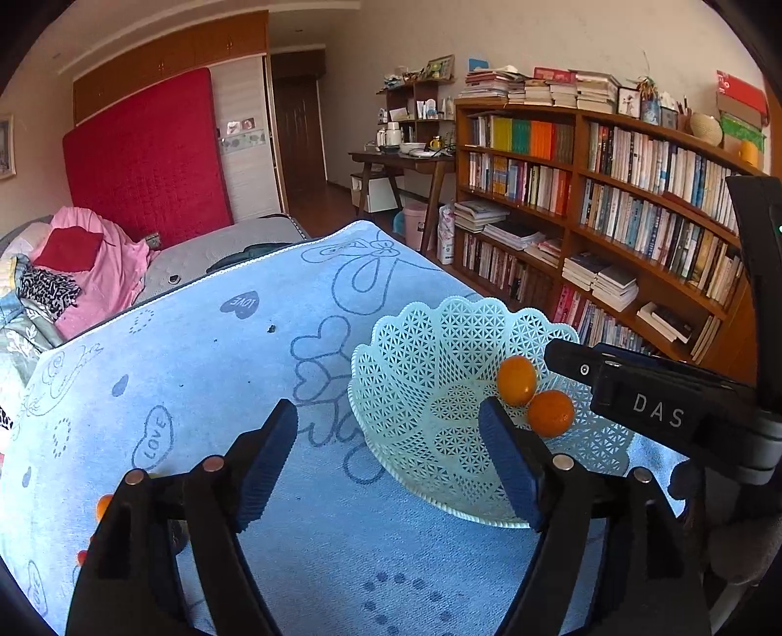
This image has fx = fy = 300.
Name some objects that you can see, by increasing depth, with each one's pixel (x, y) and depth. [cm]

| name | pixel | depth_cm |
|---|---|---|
| orange fruit | [550, 413] | 19.8 |
| orange fruit | [516, 377] | 23.1 |
| light blue plastic basket | [416, 392] | 24.5 |
| picture frame | [441, 68] | 153.3 |
| wooden desk | [438, 166] | 157.0 |
| white thermos | [393, 132] | 194.7 |
| pink trash bin | [414, 212] | 213.3 |

